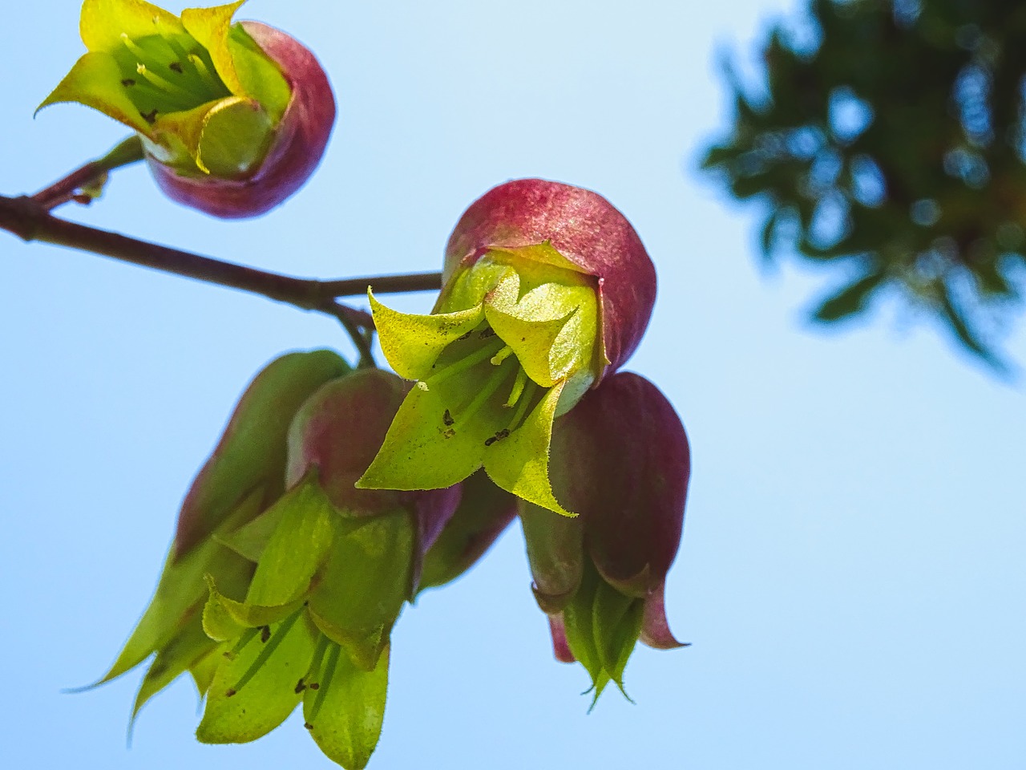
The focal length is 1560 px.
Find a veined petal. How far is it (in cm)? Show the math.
Position in the image: (433, 439)
Endpoints: (358, 488), (490, 403)
Apparent size = √((490 − 358)² + (488 − 403)²) = 157 px
True size ≈ 1.1 cm
Distance from the camera = focal length × true size / apparent size = 1560 × 1.1 / 157 = 10.9 cm
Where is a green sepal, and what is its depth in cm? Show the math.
Position in the image: (255, 443)
Endpoints: (180, 552), (318, 350)
Apparent size = √((318 − 180)² + (552 − 350)²) = 245 px
True size ≈ 2.0 cm
Distance from the camera = focal length × true size / apparent size = 1560 × 2.0 / 245 = 12.7 cm
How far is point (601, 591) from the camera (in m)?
0.126
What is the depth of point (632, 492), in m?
0.125
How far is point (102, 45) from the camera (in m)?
0.131
